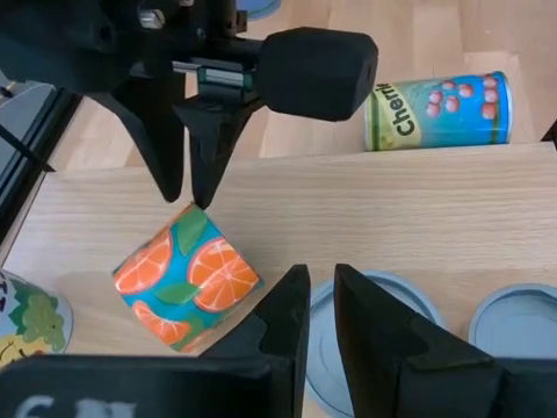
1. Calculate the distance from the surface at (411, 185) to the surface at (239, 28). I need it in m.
0.148
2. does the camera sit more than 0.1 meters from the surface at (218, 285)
yes
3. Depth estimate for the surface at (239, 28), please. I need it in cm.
18.4
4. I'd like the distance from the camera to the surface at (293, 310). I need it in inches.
3.0
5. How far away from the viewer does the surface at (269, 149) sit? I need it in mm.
355
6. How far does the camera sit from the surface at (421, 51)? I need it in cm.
38.2
